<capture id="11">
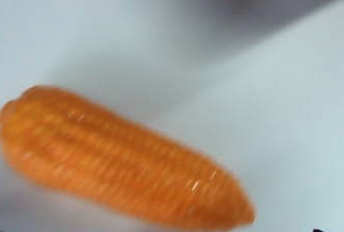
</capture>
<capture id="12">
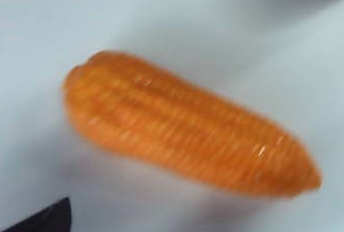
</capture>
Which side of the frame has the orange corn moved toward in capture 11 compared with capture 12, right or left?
left
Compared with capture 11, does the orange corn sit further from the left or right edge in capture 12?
left
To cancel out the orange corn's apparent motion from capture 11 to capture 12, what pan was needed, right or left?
right
